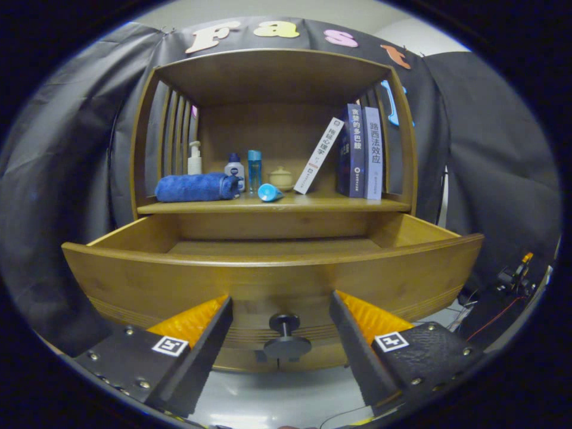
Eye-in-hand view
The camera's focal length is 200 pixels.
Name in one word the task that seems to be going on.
Tidying
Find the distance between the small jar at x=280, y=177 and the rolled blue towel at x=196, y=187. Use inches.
Straight line: 9.8 inches.
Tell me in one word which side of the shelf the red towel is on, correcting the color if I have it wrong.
Blue
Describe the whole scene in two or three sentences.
A wooden cabinet with an open drawer stands in front of dark fabric, with colorful letters along the top. Its shelf holds a blue towel, several bottles and tubes, a small lidded pot and some books. Two dark gripper fingers with orange inserts reach in from the bottom of the view.
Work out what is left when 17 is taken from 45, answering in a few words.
28 is left
